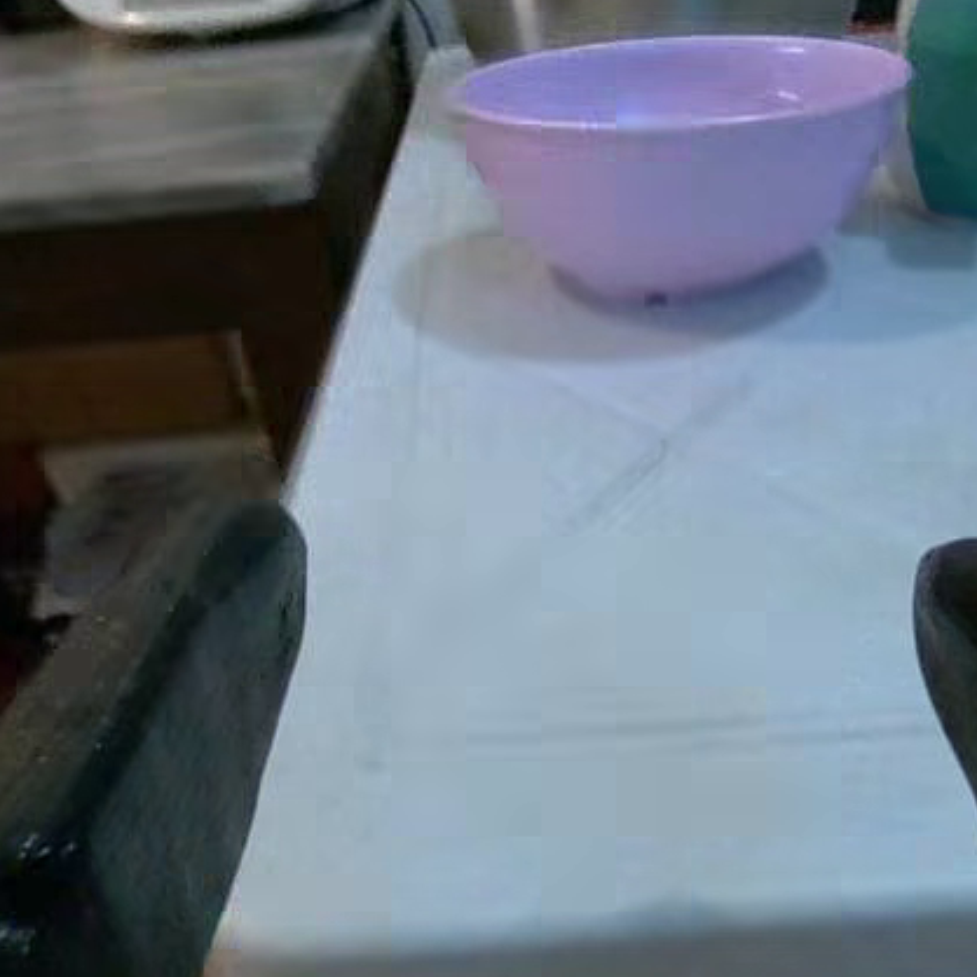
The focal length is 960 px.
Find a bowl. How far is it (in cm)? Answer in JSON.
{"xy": [673, 148], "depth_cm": 24.7}
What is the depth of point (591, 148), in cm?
25.5
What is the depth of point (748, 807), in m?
0.149
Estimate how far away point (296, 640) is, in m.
0.099
